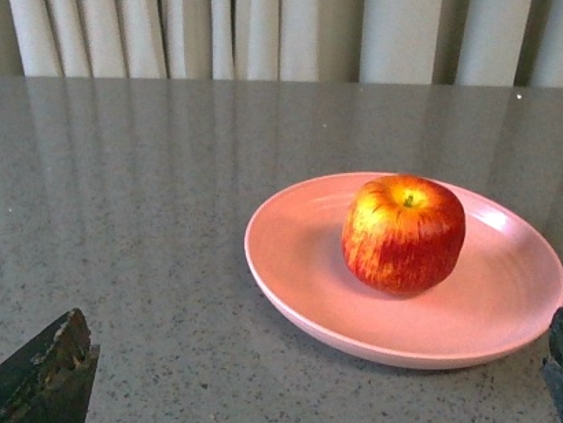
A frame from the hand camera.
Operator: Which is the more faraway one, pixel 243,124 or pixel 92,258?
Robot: pixel 243,124
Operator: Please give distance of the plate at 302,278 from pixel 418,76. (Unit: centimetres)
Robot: 47.3
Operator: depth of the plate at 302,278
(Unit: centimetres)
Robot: 35.6
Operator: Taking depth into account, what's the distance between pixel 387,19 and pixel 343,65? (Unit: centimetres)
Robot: 8.5
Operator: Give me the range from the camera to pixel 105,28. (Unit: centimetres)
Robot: 68.6
